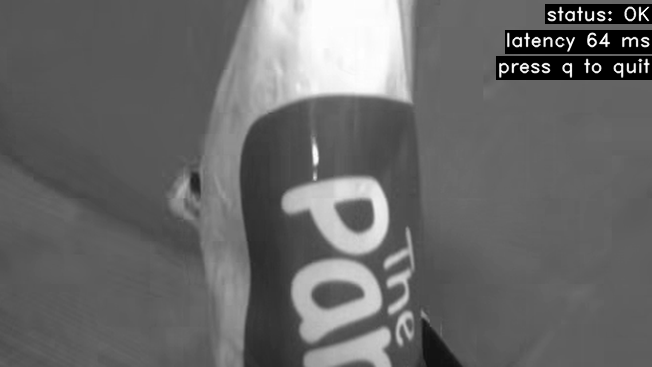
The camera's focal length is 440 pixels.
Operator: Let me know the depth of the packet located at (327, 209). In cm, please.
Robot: 6.1 centimeters
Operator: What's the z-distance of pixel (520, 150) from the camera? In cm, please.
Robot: 23.8 centimeters
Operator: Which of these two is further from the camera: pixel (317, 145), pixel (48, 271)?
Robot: Pixel (48, 271)
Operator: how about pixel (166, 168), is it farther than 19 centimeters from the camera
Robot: Yes
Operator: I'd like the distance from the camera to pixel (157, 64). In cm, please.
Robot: 31.2 centimeters
